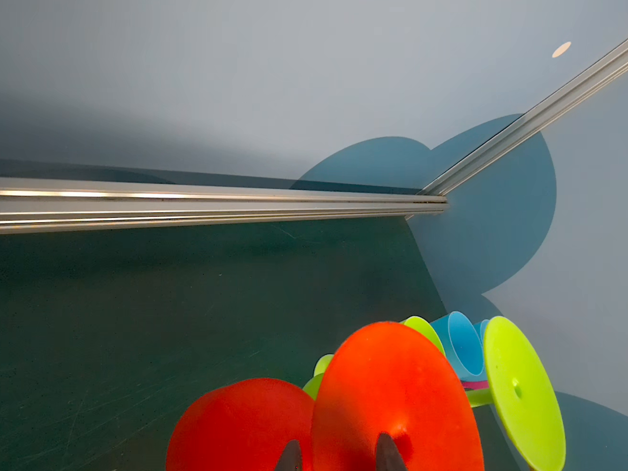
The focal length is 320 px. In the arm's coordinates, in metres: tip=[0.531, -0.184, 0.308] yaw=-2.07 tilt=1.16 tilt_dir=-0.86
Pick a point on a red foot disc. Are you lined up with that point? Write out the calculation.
Red foot disc: pixel (393, 390)
Where the gripper would land if lowered vertically: (334, 455)
Gap right in the picture: about 0.020 m
Gap up in the picture: about 0.019 m
Picture right, in the arm's axes = (cos(yaw), sin(yaw)) = (cos(-2.07), sin(-2.07)) = (-0.479, -0.878)
Picture up, in the arm's axes = (-sin(yaw), cos(yaw)) = (0.878, -0.479)
Move = gap right * picture right + gap up * picture up = 0.020 * (-0.479, -0.878) + 0.019 * (0.878, -0.479) = (0.007, -0.027) m
New position = tip + move = (0.531, -0.184) + (0.007, -0.027) = (0.538, -0.211) m
Length of the move = sqrt(0.007^2 + (-0.027)^2) = 0.028 m
Lined up (within 0.02 m)? 0.028 >= 0.02, so no
